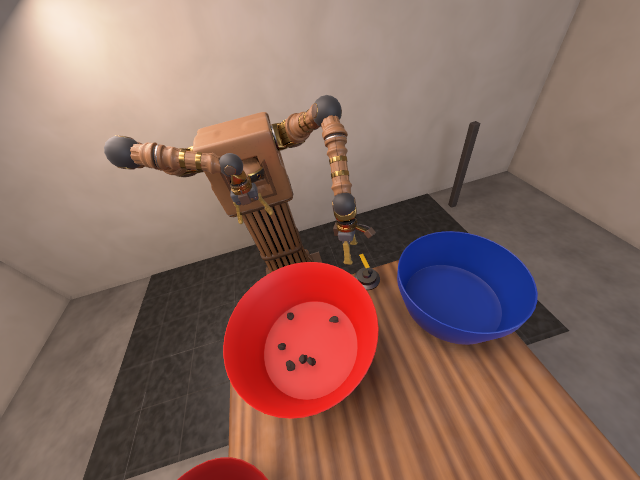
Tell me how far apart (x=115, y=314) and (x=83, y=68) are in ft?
6.073

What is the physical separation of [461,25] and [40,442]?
3.771m

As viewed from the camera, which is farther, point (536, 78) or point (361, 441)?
point (536, 78)

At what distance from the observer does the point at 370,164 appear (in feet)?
6.882

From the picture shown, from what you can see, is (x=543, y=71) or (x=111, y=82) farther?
(x=543, y=71)

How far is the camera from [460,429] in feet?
1.956

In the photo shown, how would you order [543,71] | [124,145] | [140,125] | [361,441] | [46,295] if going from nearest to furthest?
[361,441], [124,145], [140,125], [543,71], [46,295]

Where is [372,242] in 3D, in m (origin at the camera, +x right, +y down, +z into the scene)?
(0.472, 0.022, 2.156)

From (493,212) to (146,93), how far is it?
9.095ft

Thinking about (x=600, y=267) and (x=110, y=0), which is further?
(x=600, y=267)

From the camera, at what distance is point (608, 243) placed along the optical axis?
1771 millimetres

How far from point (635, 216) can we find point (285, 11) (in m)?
2.647

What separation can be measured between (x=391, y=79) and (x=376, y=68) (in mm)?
141

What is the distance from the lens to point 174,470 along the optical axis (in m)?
1.293

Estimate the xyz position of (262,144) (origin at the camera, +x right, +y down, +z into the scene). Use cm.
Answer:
(-22.8, -37.8, 94.9)

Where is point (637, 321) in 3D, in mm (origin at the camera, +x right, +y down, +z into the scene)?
(1856, 476, 1401)

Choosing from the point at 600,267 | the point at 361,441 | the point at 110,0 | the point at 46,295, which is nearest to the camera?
the point at 361,441

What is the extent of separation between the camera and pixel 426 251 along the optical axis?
0.884 m

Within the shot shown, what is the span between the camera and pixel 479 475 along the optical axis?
53.8 cm

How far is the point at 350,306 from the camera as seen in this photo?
2.645ft

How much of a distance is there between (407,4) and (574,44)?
1.338 meters

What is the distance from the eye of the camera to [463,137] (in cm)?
213.6

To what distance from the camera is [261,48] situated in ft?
4.594
